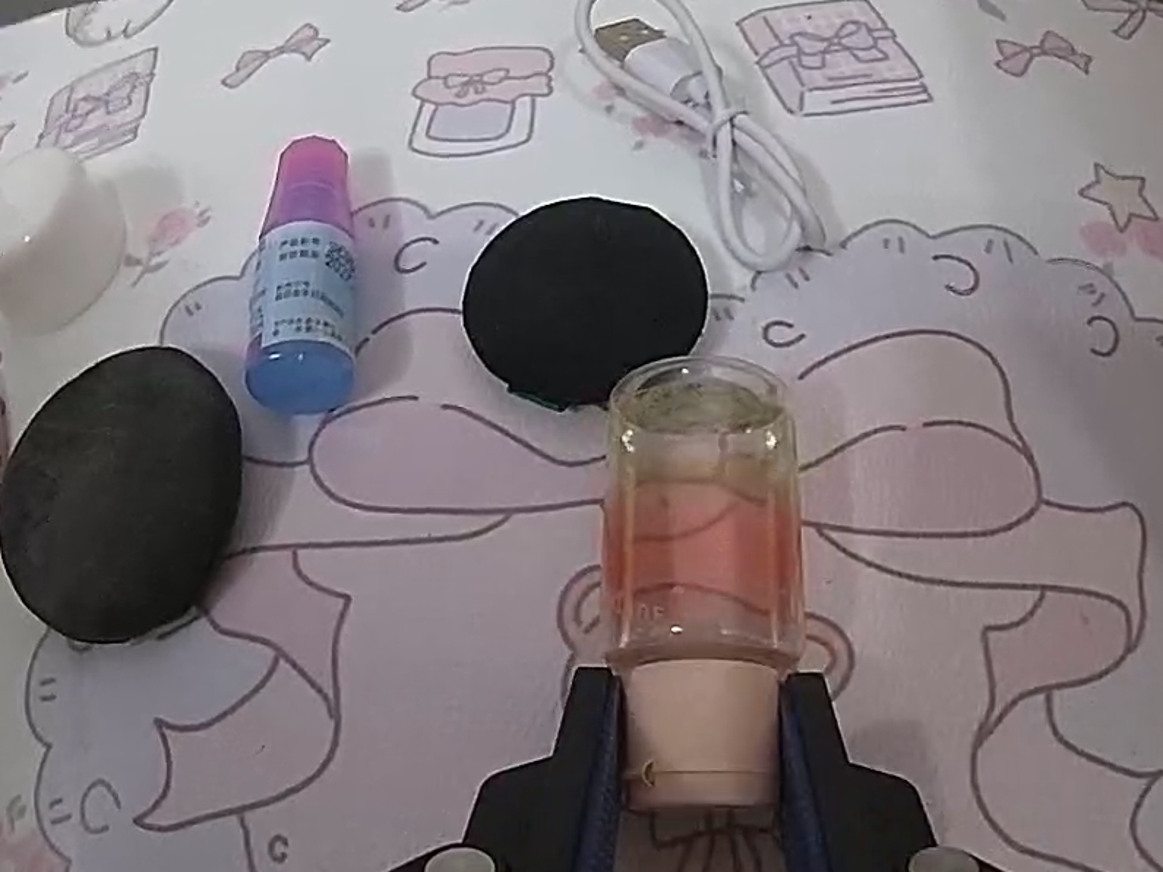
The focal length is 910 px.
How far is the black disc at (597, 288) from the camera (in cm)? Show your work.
True span ≈ 3.8 cm
Edge pixels: (480, 359), (684, 236)
Span in the image = √((684 − 480)² + (359 − 236)²) = 238 px
Depth = focal length × true span ÷ span in the image = 910 × 3.8 ÷ 238 = 14.5 cm
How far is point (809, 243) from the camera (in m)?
0.154
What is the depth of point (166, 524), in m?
0.123
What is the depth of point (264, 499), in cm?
13.5
